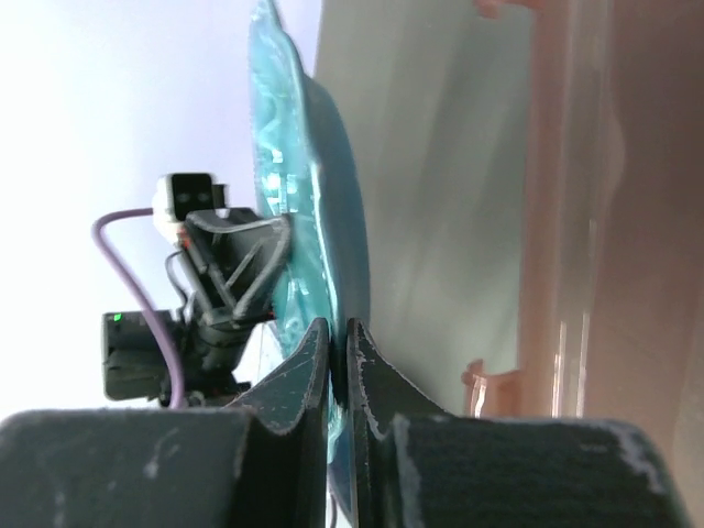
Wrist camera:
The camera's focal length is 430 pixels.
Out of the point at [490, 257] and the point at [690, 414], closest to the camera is the point at [690, 414].
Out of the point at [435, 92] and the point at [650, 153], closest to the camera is the point at [650, 153].
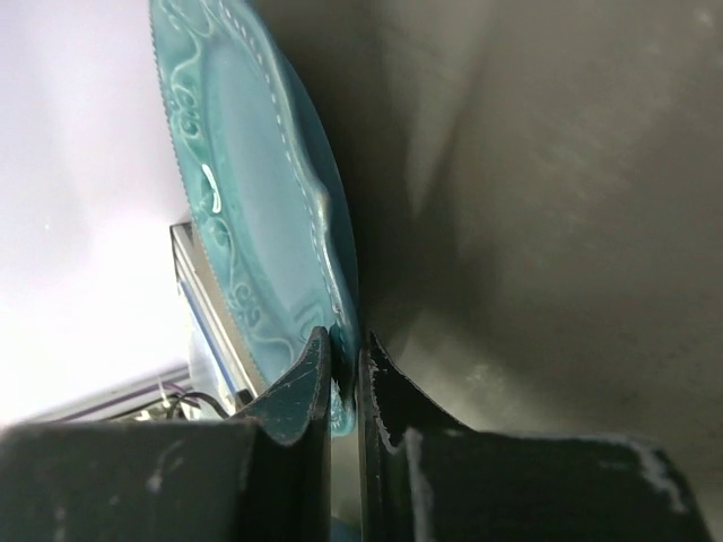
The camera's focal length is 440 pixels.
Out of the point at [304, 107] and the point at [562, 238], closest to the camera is the point at [562, 238].
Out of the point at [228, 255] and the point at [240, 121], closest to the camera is the point at [240, 121].
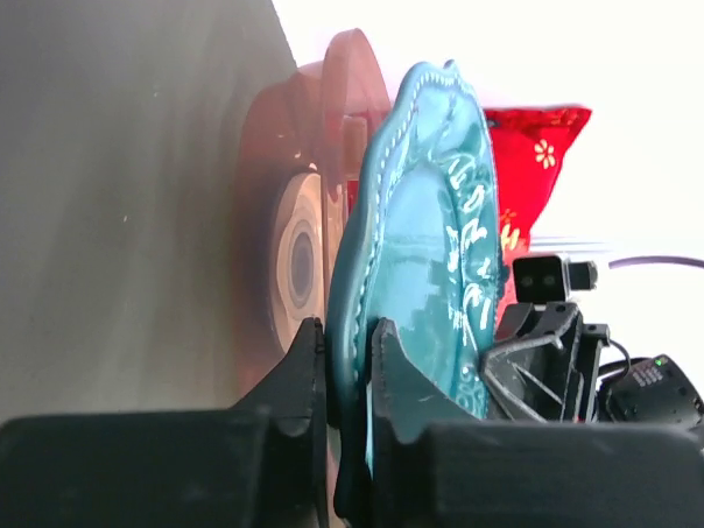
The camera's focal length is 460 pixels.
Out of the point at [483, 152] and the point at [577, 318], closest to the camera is the point at [483, 152].
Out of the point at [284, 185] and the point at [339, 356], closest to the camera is the point at [339, 356].
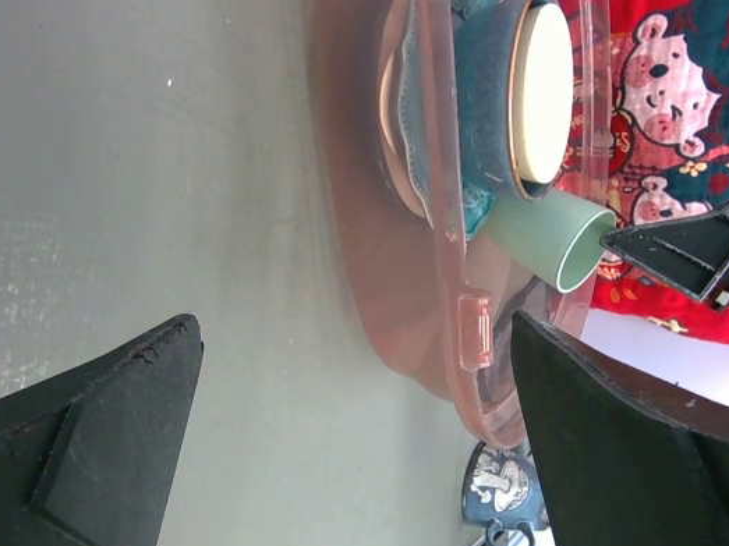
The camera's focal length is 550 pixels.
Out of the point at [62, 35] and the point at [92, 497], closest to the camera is the point at [92, 497].
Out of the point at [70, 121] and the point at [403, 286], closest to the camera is the point at [70, 121].
